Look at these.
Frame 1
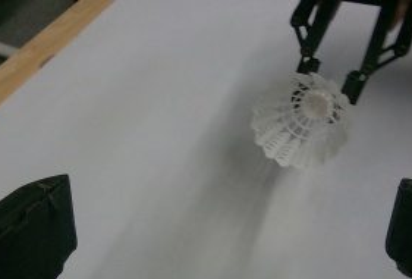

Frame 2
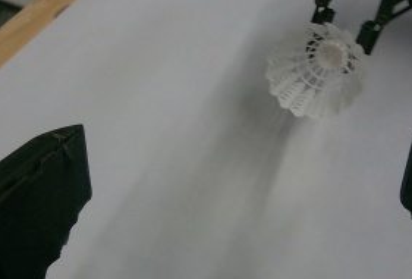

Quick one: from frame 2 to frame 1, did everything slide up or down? down
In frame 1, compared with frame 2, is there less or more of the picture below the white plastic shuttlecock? less
